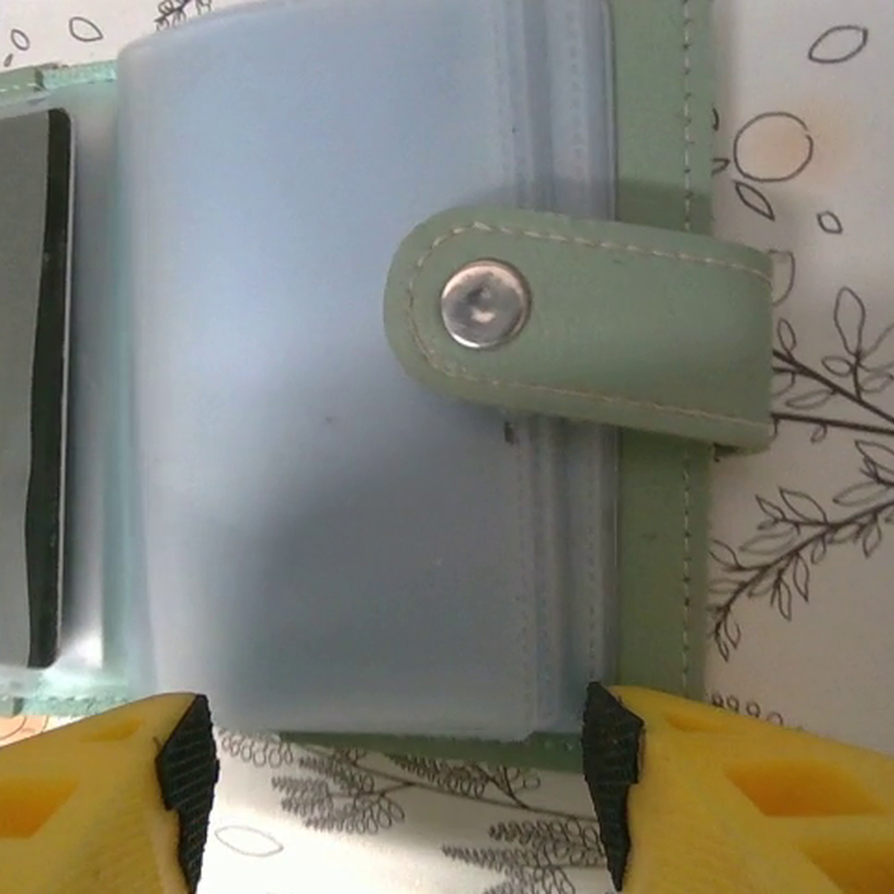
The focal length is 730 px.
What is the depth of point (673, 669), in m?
0.094
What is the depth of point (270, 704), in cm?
10.0
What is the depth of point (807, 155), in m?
0.090
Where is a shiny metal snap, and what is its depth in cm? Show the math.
Pixel: (487, 297)
Endpoints: (486, 259), (486, 347)
Apparent span = 347 - 259 = 88 px
Physical span ≈ 1.0 cm
Depth = focal length · physical span / apparent span = 730 · 1.0 / 88 = 8.3 cm
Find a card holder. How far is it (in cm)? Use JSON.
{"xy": [354, 520], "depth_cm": 9.5}
